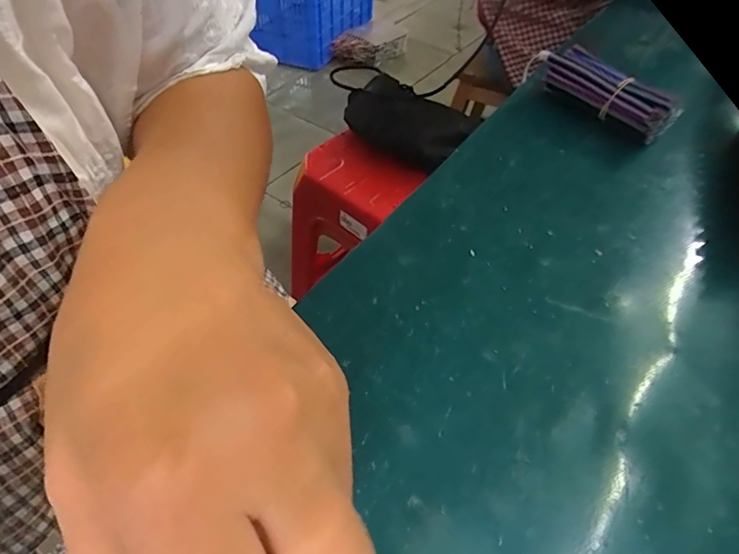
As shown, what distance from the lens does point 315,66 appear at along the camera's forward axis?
198.8cm

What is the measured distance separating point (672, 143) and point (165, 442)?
1.321 ft

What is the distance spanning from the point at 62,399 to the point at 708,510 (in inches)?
9.67

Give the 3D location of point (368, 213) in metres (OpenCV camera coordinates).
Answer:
(-0.002, -0.092, 0.636)

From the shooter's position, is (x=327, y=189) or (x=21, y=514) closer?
(x=21, y=514)

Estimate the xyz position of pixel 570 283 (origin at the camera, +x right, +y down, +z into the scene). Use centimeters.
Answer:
(11.9, 0.4, 26.2)

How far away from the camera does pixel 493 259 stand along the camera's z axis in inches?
10.63

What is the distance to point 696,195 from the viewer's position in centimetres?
30.6

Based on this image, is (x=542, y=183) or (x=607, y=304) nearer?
(x=607, y=304)

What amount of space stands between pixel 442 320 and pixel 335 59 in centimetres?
195.5

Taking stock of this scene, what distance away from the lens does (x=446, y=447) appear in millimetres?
199

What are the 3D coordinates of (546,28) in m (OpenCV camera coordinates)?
(0.321, -0.452, 0.802)

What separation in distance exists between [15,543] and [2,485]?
0.030 metres

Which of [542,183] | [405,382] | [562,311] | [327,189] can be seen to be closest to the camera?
[405,382]

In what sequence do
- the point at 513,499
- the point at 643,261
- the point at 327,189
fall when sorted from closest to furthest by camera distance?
1. the point at 513,499
2. the point at 643,261
3. the point at 327,189

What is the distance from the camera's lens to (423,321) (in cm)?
24.0

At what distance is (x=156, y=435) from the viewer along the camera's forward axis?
0.094m

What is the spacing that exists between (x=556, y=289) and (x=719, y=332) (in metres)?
0.085

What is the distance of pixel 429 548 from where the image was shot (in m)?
0.175

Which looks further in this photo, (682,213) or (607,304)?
(682,213)

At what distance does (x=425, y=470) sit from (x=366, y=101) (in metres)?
0.647

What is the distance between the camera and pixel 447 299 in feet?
0.820

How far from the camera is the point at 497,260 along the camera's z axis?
26.9cm
